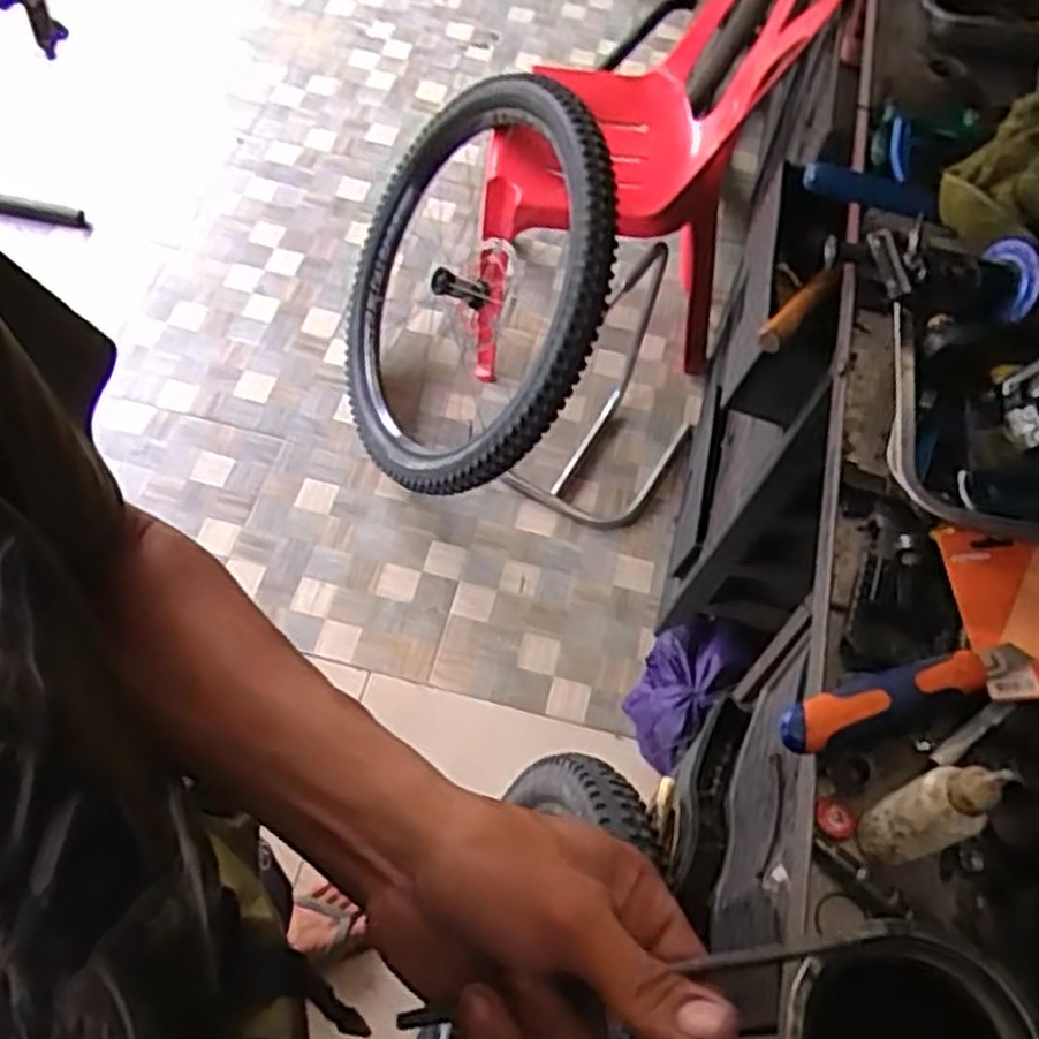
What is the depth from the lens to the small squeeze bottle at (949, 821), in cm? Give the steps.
Edge pixels: (857, 846), (1016, 776)
Real size across the line of sight ~ 10.2 cm
Size in the image = sqrt((1016 - 857)**2 + (846 - 776)**2) = 174 px
Focal length ~ 930 px
Distance = focal length * real size / size in the image = 930 * 10.2 / 174 = 54.5 cm
